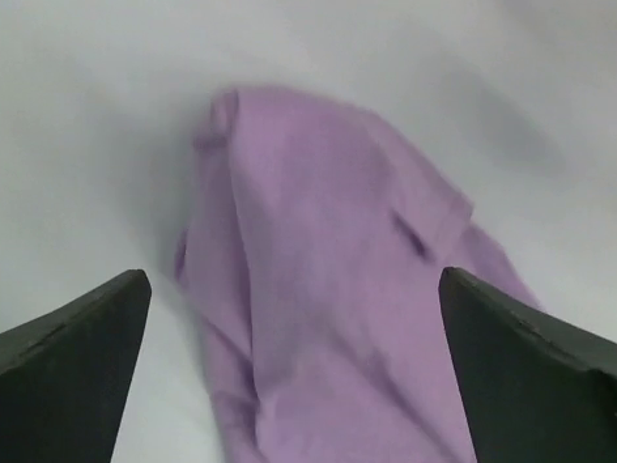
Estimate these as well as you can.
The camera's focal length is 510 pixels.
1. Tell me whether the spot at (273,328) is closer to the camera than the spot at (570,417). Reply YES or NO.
NO
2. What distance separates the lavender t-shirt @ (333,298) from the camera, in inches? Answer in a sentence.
Seen from the camera, the lavender t-shirt @ (333,298) lies at a depth of 14.7 in.
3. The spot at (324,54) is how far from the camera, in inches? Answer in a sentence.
Relative to the camera, the spot at (324,54) sits at a depth of 15.3 in.
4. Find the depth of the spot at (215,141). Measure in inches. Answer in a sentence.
Seen from the camera, the spot at (215,141) lies at a depth of 14.4 in.
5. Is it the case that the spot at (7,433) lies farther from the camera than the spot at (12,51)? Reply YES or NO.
NO
